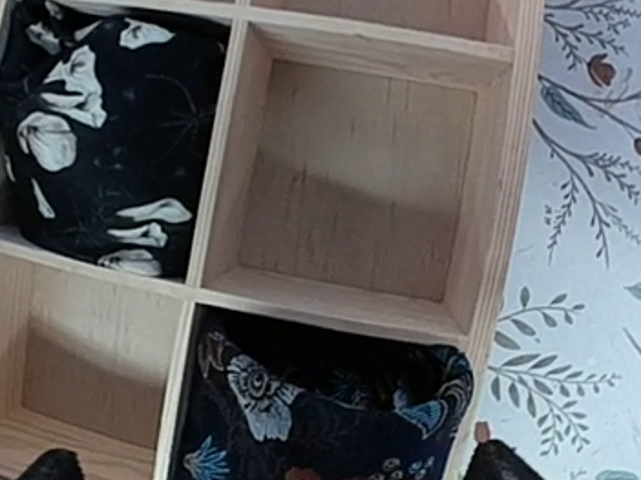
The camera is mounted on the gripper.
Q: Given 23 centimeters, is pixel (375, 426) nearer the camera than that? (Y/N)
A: Y.
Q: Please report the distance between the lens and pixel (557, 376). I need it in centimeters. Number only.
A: 21.0
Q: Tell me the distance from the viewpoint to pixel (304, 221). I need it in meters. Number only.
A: 0.208
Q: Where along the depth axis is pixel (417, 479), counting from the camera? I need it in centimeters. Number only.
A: 12.1
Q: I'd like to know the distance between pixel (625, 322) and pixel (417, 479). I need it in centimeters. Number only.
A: 12.5
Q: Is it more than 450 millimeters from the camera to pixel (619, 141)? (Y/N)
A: N.
